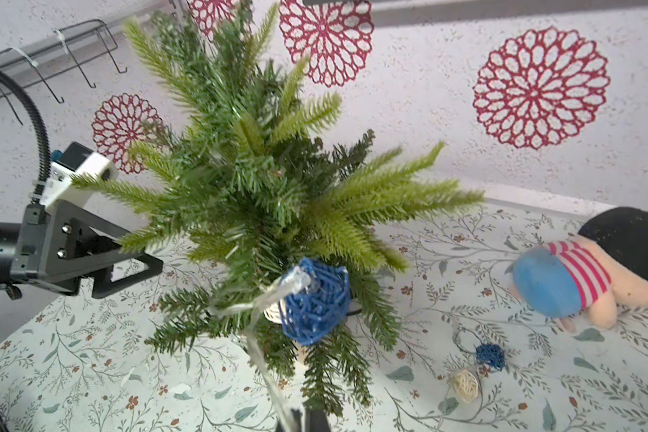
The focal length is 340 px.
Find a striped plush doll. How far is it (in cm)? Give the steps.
Pixel: (630, 261)
Edges: (593, 218), (615, 321)
Apparent span = sqrt((615 - 593)^2 + (321 - 218)^2) = 105 px
Actual span: about 11.7 cm
Depth = focal length * actual span / apparent span = 340 * 11.7 / 105 = 37.9 cm
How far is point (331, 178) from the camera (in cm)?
31.5
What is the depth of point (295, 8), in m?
0.647
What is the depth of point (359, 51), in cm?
62.6
